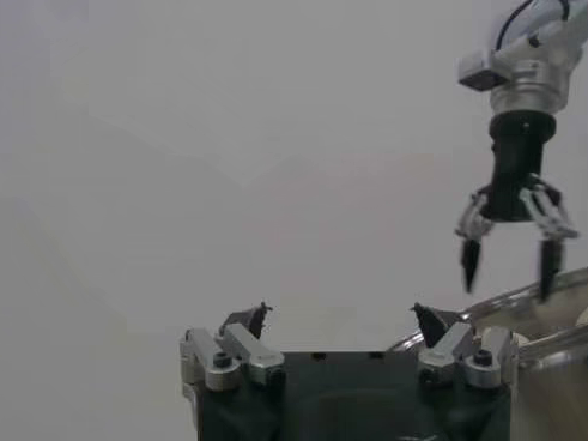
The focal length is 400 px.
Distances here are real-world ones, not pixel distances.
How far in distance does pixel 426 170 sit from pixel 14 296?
706 millimetres

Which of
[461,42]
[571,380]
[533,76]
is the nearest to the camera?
[571,380]

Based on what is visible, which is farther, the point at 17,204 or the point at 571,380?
the point at 17,204

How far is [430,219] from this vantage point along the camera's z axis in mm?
700

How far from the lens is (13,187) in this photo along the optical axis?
0.645 metres

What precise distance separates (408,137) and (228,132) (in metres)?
0.333

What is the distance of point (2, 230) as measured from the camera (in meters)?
0.631

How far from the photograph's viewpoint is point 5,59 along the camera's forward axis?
0.678 metres

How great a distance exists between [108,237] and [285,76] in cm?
41.4

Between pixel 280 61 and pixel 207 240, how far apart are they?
35.5 cm

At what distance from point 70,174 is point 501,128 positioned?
63.4cm

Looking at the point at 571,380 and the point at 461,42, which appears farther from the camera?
the point at 461,42

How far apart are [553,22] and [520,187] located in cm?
16.1

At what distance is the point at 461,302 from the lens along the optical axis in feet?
2.201

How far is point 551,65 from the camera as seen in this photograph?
378 mm

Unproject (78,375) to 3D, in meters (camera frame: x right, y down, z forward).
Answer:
(-0.321, 0.231, 0.605)

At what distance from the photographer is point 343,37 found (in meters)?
0.757

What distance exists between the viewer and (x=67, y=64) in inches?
27.08

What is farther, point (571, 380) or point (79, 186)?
point (79, 186)

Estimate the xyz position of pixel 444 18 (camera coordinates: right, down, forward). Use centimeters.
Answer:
(31.1, -41.5, 78.8)

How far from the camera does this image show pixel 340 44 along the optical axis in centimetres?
75.3

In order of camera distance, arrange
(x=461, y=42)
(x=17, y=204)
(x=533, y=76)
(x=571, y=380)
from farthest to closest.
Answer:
1. (x=461, y=42)
2. (x=17, y=204)
3. (x=533, y=76)
4. (x=571, y=380)

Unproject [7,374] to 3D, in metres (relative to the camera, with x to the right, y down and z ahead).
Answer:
(-0.416, 0.224, 0.598)
